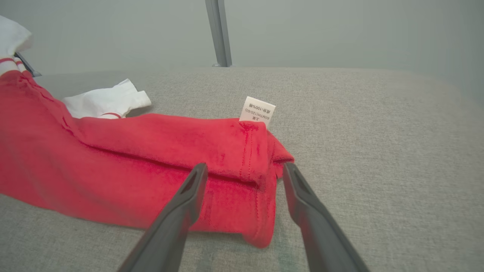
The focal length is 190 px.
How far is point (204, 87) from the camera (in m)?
0.297
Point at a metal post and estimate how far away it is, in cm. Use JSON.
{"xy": [218, 34], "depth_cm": 59.4}
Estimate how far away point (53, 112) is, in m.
0.173
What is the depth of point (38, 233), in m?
0.153
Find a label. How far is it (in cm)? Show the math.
Location: (257, 109)
Edge pixels: (242, 108), (271, 117)
Size in the image = √((271 - 242)² + (117 - 108)²) = 30 px
Physical size ≈ 2.6 cm
Depth = focal length · physical size / size in the image = 190 · 2.6 / 30 = 16.5 cm
